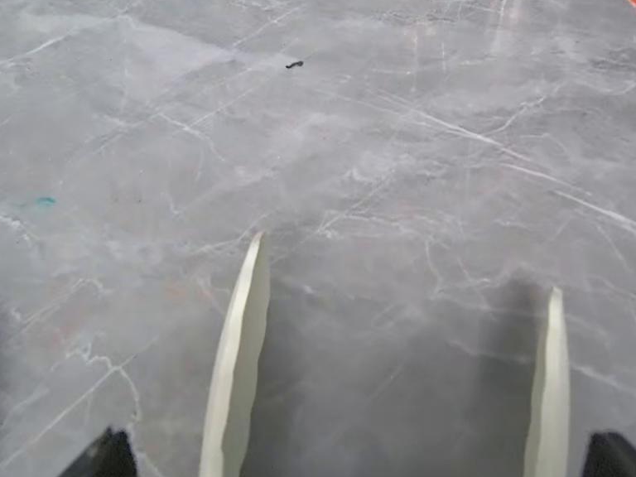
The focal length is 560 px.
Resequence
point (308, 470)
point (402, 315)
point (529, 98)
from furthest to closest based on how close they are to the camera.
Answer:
1. point (529, 98)
2. point (402, 315)
3. point (308, 470)

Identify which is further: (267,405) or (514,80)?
(514,80)

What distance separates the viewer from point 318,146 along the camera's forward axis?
0.810 feet

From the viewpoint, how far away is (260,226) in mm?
225

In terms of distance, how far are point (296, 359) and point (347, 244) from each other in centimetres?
4.6

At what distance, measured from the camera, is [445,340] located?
19.6 centimetres

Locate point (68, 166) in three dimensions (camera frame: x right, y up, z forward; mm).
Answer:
(-107, 31, 248)

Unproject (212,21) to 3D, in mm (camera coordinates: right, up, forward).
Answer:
(-57, 113, 300)

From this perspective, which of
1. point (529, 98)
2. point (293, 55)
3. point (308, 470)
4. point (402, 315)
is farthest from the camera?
point (293, 55)

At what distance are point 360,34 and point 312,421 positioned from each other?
0.617ft

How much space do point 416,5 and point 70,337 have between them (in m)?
0.23

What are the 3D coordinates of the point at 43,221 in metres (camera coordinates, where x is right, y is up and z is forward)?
(-0.108, 0.008, 0.232)

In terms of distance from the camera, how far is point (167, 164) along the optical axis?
245mm

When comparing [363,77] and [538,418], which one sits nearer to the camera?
[538,418]

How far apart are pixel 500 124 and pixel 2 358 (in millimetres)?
212

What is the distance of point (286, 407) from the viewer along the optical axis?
7.39 inches

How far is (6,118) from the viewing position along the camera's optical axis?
0.27m

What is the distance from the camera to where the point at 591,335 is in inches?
7.64

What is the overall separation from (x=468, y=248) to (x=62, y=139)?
183 mm

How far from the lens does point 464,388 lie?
0.19m

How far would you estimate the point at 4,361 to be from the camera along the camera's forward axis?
0.20 meters

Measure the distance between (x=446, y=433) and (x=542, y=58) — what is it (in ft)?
0.60

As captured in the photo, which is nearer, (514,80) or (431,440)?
(431,440)
